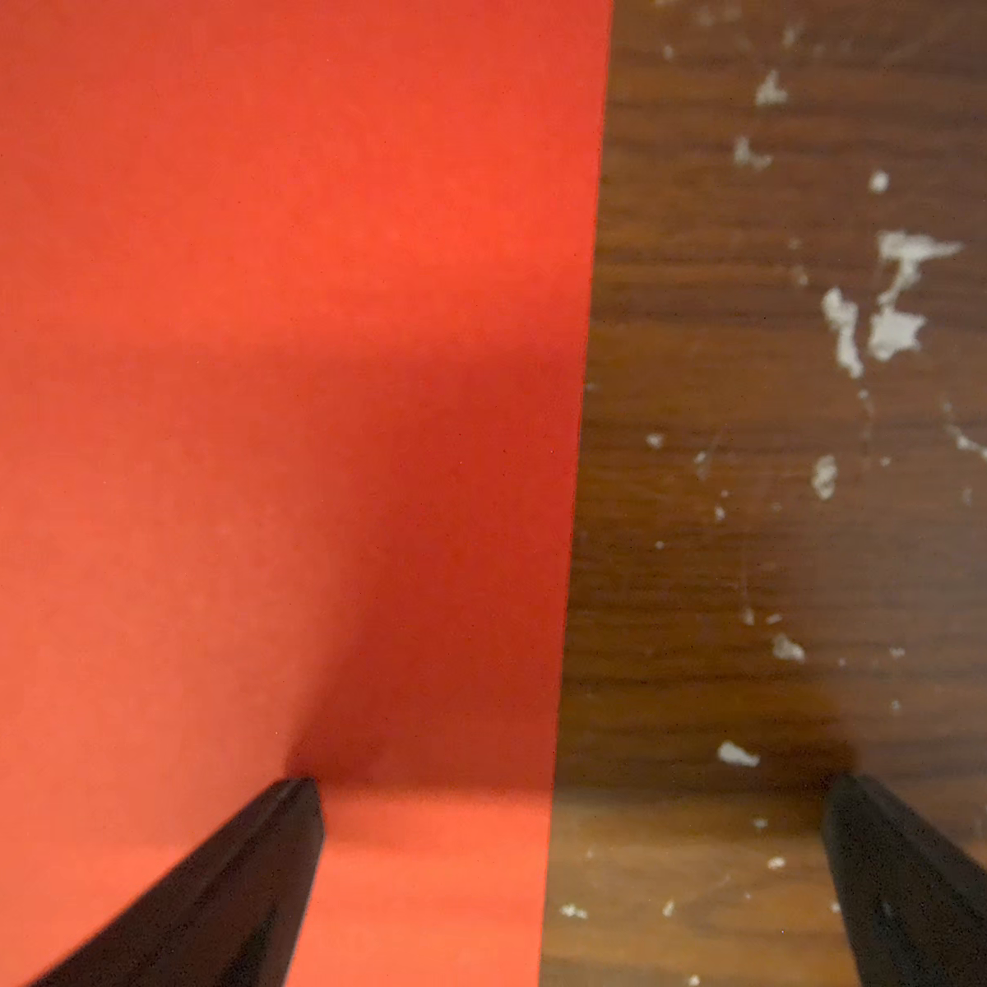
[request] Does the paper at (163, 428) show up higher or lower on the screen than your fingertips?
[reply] Higher.
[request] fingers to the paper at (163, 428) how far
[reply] 8.3 centimeters.
